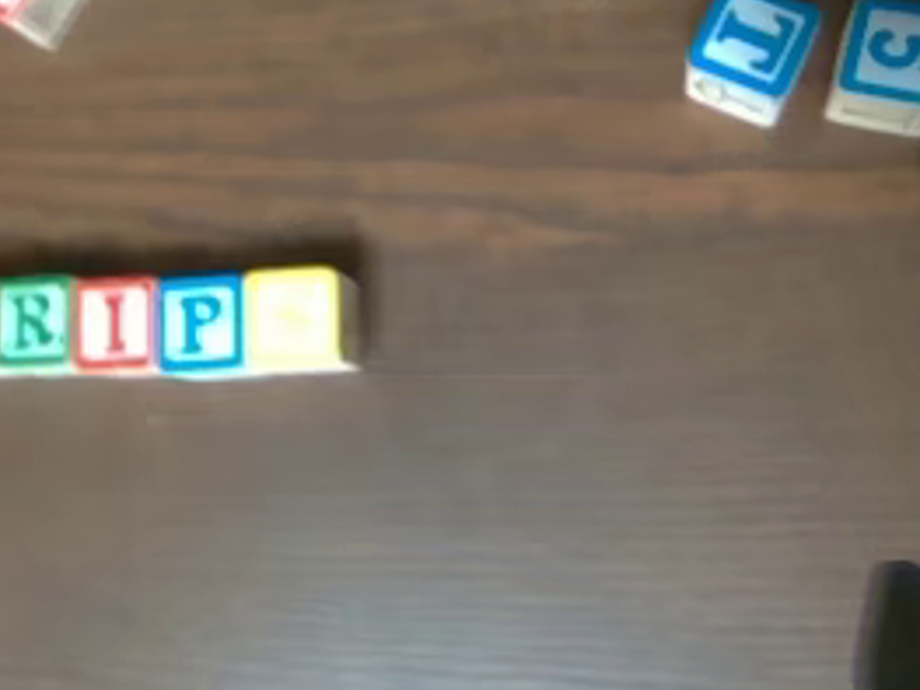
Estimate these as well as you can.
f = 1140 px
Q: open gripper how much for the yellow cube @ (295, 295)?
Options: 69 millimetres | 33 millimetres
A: 33 millimetres
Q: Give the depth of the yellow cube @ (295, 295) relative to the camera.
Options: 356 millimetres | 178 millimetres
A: 356 millimetres
